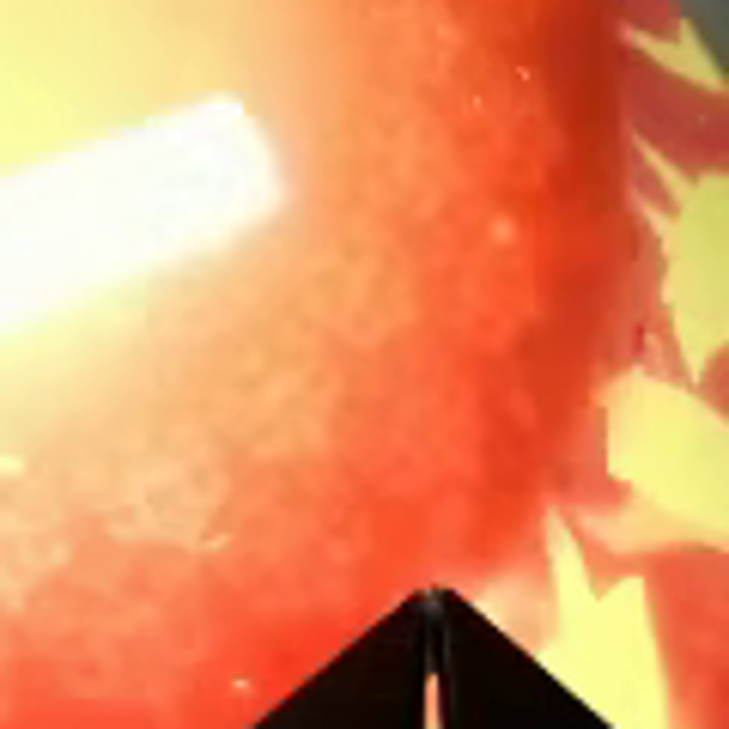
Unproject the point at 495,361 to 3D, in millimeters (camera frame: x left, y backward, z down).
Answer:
(-51, -570, -1)

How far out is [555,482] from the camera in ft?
1.843

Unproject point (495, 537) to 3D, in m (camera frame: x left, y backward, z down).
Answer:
(-0.049, -0.546, 0.065)

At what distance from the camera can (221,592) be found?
1.660 ft

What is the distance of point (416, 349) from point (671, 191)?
0.144 meters

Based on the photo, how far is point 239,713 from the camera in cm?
49.5

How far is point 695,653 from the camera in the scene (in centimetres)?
56.0

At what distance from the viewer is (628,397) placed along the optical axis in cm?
58.4

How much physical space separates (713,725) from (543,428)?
132 millimetres

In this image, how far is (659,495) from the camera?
1.886 ft

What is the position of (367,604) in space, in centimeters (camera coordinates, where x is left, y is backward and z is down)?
(-0.1, -52.1, 8.6)

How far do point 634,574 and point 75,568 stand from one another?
0.701 feet

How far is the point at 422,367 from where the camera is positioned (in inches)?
22.01

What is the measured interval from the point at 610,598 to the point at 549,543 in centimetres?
3.2

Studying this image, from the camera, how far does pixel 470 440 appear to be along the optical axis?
0.556 m

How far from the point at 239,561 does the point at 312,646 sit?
0.039m

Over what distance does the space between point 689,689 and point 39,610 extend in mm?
247

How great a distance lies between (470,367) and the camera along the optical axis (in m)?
0.566
